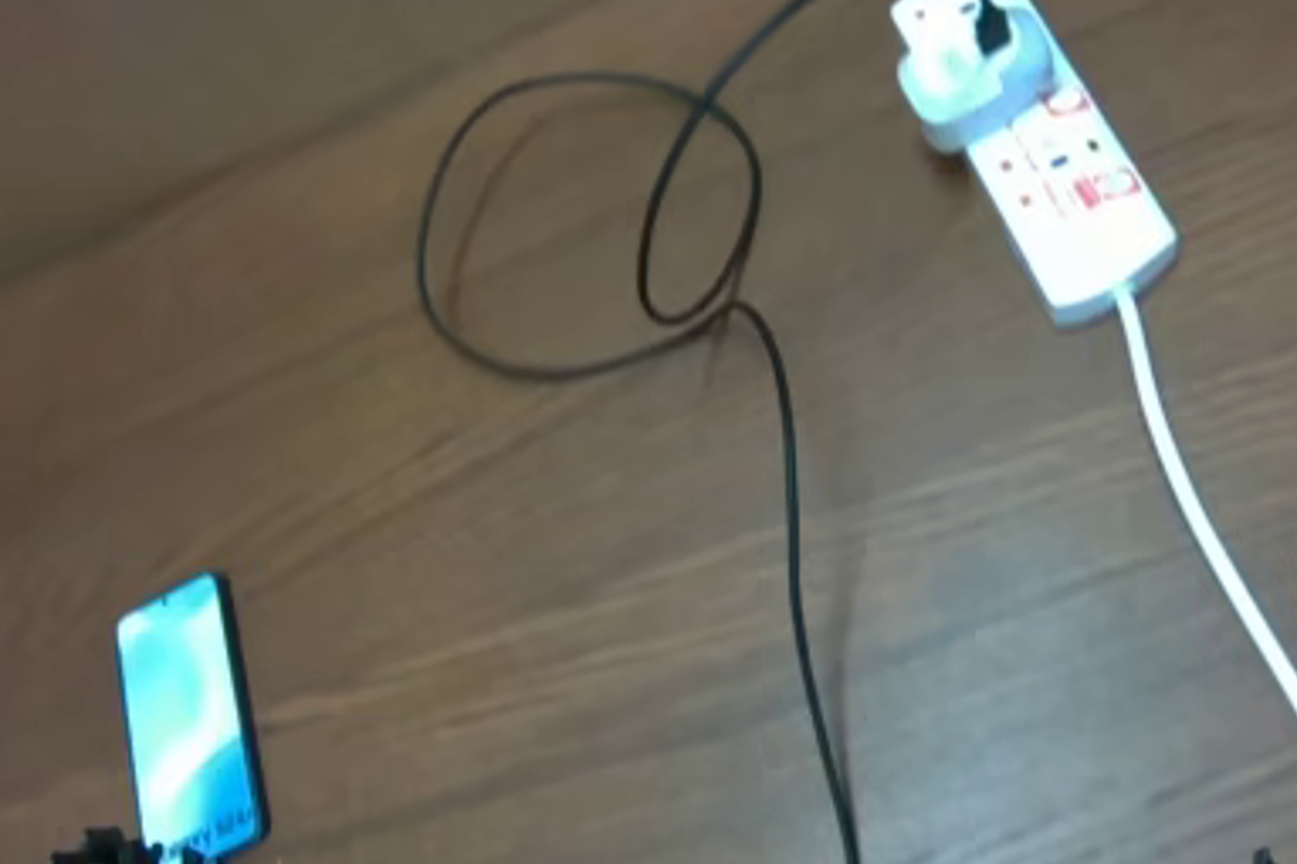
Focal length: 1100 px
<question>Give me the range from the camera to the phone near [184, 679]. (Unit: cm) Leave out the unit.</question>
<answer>61</answer>
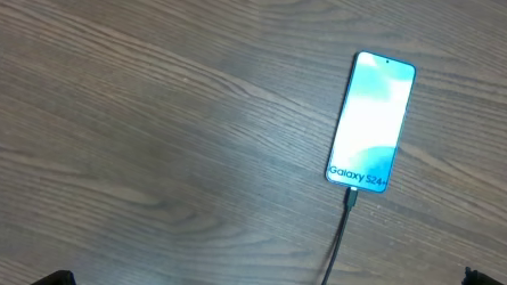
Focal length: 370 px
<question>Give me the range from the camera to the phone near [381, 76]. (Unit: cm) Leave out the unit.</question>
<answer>43</answer>
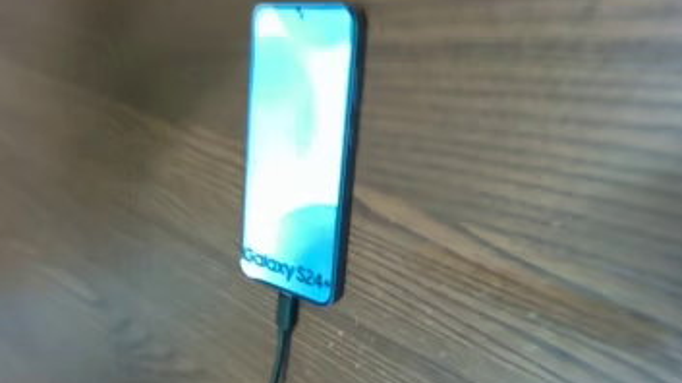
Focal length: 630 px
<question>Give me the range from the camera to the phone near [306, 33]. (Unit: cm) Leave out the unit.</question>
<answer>33</answer>
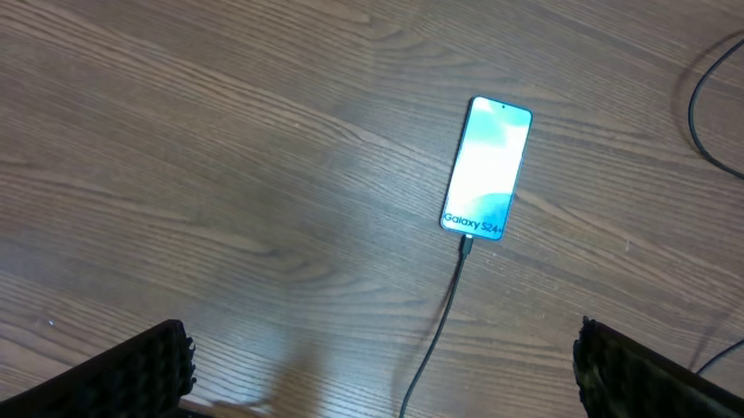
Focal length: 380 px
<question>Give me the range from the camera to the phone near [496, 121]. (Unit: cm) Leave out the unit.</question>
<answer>43</answer>
